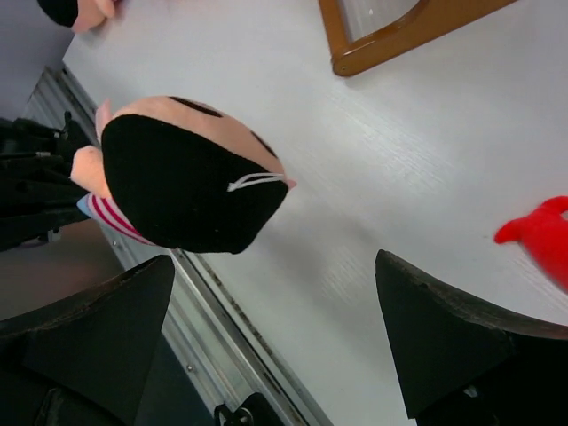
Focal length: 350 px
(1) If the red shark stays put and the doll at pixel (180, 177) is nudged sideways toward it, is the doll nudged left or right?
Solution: right
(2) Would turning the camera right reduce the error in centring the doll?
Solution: no
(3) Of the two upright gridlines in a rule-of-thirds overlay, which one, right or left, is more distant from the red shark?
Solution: left
